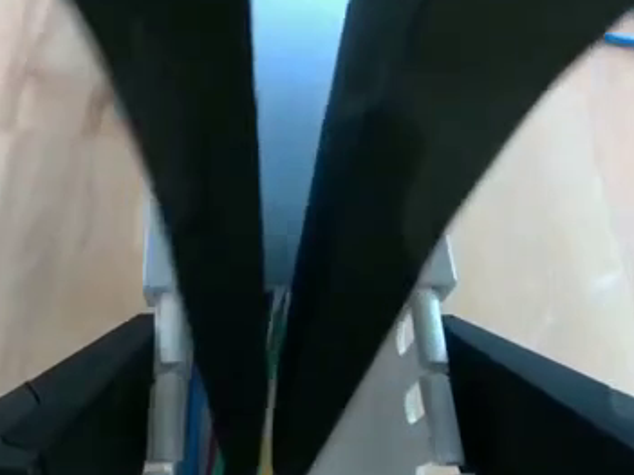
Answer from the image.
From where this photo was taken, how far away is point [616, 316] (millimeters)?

Approx. 162 mm.

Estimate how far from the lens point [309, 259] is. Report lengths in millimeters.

Approx. 70 mm.

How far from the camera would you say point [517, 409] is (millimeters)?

Approx. 78 mm.

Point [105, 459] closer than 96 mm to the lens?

Yes.

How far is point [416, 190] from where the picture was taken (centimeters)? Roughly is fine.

Approx. 6 cm.

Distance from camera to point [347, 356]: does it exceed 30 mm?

Yes.

